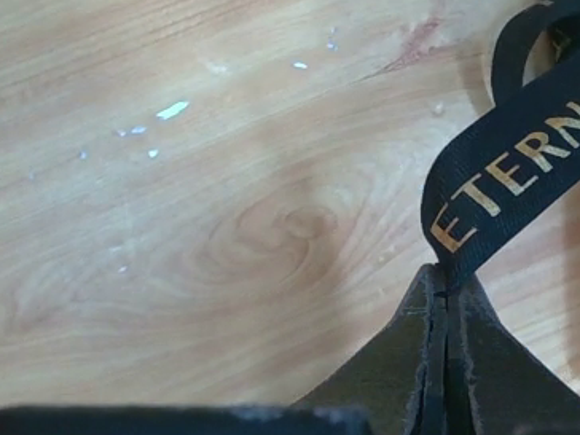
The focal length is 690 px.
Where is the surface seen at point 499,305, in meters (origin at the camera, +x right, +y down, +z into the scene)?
(0.070, 0.030, 0.223)

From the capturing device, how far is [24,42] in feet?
0.665

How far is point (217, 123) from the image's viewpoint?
20.9cm

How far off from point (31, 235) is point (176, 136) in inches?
1.87

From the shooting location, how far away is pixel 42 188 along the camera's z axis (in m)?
0.210

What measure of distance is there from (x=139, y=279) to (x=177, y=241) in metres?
0.015

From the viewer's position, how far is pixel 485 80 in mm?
209

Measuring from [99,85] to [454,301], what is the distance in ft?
0.428

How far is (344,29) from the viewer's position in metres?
0.205

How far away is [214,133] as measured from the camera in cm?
20.9

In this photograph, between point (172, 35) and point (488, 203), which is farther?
point (172, 35)

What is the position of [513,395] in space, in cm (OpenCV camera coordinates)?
(2.6, 2.1, 7.7)

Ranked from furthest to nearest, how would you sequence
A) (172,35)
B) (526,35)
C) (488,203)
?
1. (172,35)
2. (526,35)
3. (488,203)

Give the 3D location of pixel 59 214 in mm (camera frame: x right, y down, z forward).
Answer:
(-62, -1, 211)

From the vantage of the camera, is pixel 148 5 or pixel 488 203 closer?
pixel 488 203

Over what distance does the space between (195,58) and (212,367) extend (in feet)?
0.302

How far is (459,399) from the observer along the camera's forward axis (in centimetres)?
7.8

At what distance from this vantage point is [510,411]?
2.82 inches

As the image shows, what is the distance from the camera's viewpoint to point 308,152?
21.1 cm

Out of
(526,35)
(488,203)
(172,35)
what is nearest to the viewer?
(488,203)

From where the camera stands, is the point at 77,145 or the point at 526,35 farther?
the point at 77,145

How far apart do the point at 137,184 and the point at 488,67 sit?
0.110m

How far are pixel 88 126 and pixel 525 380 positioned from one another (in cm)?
15.7
